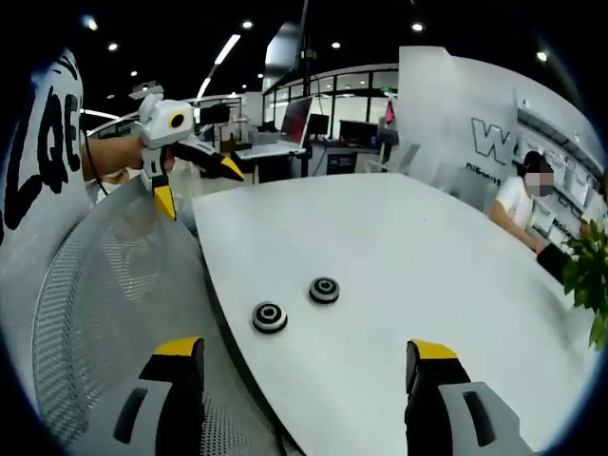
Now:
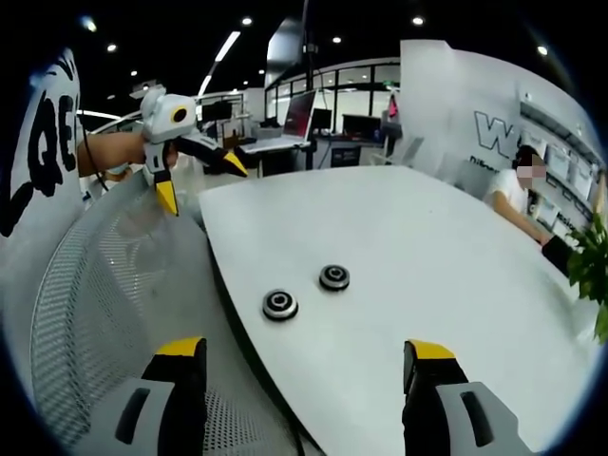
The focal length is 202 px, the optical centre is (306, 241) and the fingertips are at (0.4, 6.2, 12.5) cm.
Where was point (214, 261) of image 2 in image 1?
[205, 269]
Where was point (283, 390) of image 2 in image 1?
[271, 400]
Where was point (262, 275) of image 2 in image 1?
[254, 285]
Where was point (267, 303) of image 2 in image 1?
[256, 315]
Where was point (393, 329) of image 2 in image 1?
[386, 338]
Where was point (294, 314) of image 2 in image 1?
[283, 326]
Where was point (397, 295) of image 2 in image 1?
[388, 307]
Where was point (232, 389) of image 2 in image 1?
[223, 396]
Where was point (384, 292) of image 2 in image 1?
[375, 303]
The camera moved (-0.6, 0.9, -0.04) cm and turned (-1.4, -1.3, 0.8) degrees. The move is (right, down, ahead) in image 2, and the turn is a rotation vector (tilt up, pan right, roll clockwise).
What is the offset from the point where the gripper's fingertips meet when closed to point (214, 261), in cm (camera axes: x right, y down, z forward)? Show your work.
Same point in image 1: (205, 269)
Lens distortion: small
Without the rotation = (205, 269) rotated by (1.4, 1.3, -0.8) degrees = (211, 265)
Parallax in y = 265 − 261 = 4 px, too small to triangulate
Depth ≈ 32.3 cm
Right of the camera ≈ -15.9 cm
Down from the camera ≈ 3.5 cm
Offset = (right, down, depth) − fingertips = (-15.9, 3.5, 32.3) − (0.4, 6.2, 12.5) = (-16.3, -2.7, 19.8) cm
If I closed now, would that point be between the fingertips? no
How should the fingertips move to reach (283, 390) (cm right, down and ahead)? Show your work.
Same point in image 1: (271, 400)
Lens distortion: too large to triangulate
Depth ≈ 15.6 cm
Right of the camera ≈ -2.2 cm
Down from the camera ≈ 14.5 cm
Offset = (right, down, depth) − fingertips = (-2.2, 14.5, 15.6) − (0.4, 6.2, 12.5) = (-2.6, 8.3, 3.1) cm
If I closed now, would that point be between the fingertips? no
